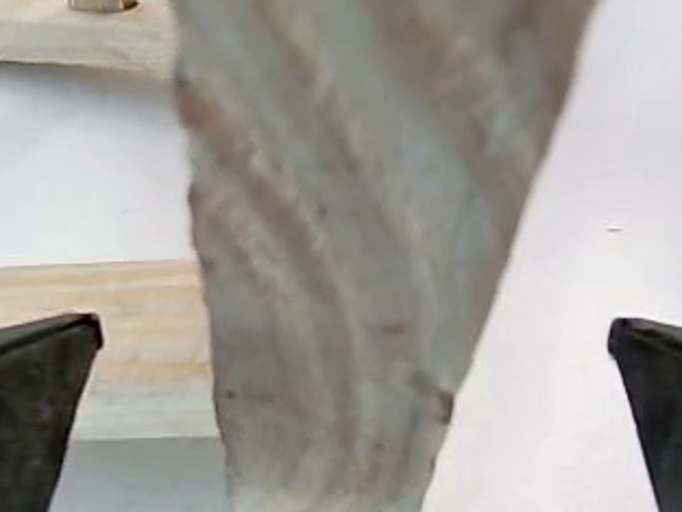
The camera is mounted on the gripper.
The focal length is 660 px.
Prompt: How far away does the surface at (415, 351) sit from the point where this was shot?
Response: Around 8 centimeters.

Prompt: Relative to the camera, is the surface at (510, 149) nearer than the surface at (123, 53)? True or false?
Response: True.

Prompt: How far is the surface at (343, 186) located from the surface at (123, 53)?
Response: Around 22 centimeters.

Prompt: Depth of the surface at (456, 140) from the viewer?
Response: Around 6 centimeters.

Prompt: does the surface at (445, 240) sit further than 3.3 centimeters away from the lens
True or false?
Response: True.

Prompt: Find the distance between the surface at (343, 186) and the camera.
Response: Around 7 centimeters.

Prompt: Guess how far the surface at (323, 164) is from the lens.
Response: Around 7 centimeters.

